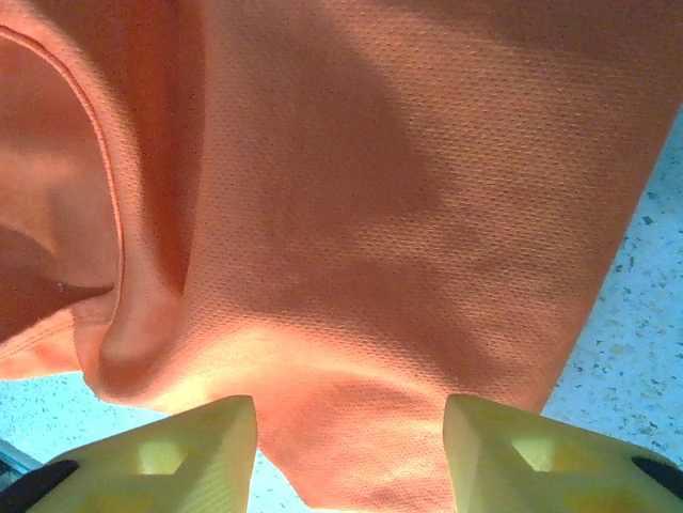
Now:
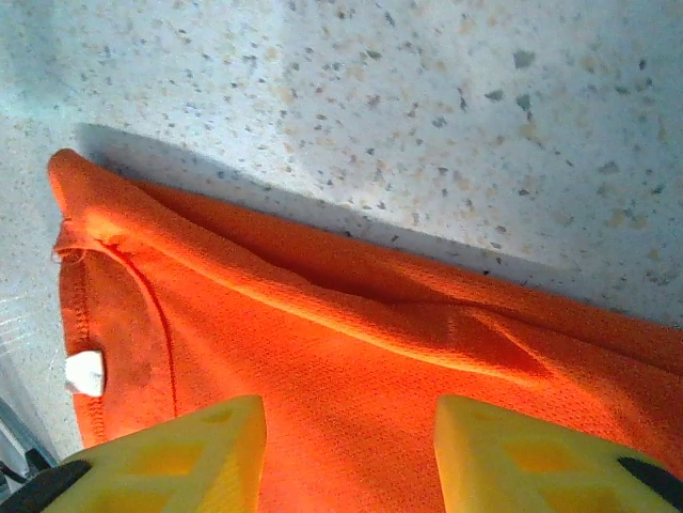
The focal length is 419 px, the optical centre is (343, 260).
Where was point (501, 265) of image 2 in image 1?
out of view
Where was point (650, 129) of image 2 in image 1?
out of view
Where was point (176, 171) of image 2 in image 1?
out of view
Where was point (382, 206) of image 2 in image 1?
out of view
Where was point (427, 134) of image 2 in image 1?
out of view
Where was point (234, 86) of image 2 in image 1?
out of view
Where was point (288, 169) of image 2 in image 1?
out of view
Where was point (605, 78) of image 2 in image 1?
out of view
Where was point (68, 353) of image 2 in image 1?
out of view
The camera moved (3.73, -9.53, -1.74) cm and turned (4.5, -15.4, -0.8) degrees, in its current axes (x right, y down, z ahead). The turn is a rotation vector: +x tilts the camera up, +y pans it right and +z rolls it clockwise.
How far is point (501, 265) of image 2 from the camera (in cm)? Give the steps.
Same point in image 1: out of view, so can't triangulate
Depth by eye ≈ 10.6 cm
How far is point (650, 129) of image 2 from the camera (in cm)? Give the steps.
Same point in image 1: out of view, so can't triangulate
Depth by eye ≈ 8.1 cm
